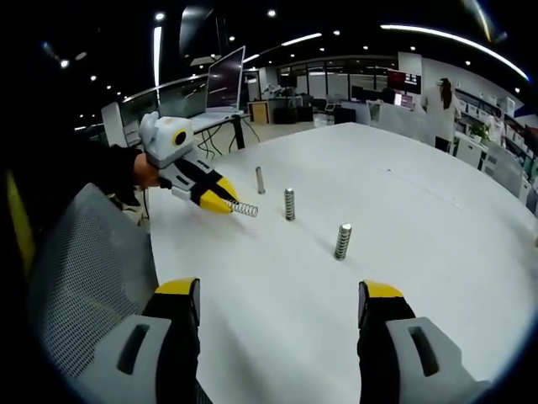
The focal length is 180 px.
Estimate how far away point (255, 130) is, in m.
4.259
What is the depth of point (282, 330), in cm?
15.9
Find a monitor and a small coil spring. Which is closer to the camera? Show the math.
Monitor: pixel (224, 75), depth ≈ 51.9 cm
Small coil spring: pixel (247, 209), depth ≈ 25.7 cm
Depths: 25.7 < 51.9
Closer: small coil spring
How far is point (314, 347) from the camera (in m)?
0.138
